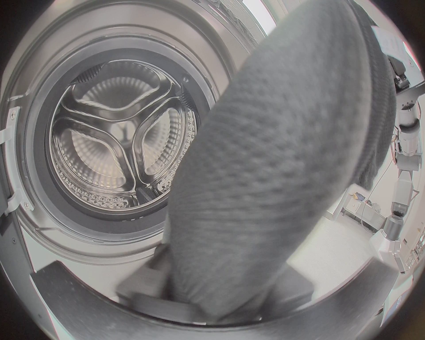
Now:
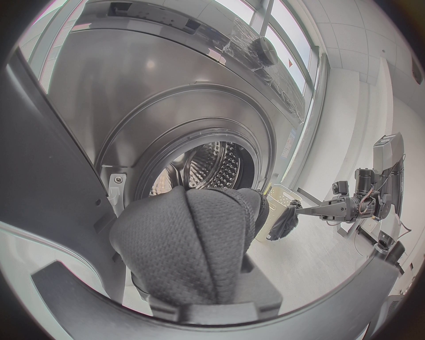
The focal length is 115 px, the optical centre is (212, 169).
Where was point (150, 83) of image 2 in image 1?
out of view
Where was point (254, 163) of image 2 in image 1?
[208, 103]
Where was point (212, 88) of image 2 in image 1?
out of view
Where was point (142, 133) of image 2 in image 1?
out of view
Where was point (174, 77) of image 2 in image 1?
out of view
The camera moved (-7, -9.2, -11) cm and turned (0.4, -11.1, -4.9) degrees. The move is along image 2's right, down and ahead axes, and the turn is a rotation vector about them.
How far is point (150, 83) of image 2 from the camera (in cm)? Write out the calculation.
Match in image 1: out of view, so can't triangulate
Depth by eye: about 10.3 cm
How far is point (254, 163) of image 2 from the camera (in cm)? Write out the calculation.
Match in image 1: (208, 103)
Lens distortion: too large to triangulate
Depth by eye: about 28.3 cm
